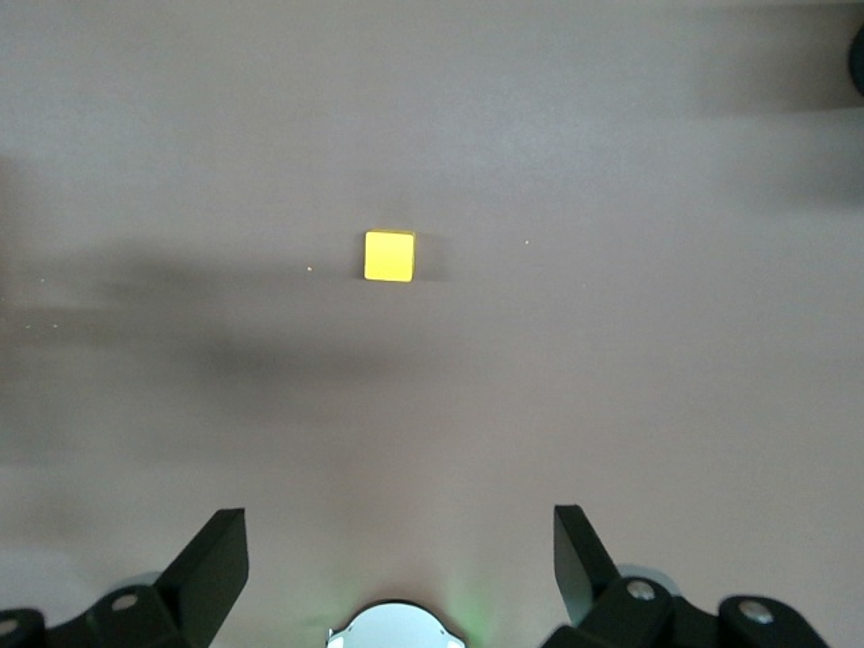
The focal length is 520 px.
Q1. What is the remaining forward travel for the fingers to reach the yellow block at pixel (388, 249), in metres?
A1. 0.389 metres forward.

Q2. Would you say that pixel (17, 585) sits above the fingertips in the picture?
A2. No.

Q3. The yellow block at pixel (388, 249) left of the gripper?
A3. Yes.

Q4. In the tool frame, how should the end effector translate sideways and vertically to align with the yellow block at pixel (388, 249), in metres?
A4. 0.034 metres left, 0.095 metres up.

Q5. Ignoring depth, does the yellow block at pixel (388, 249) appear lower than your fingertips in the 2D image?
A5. No.

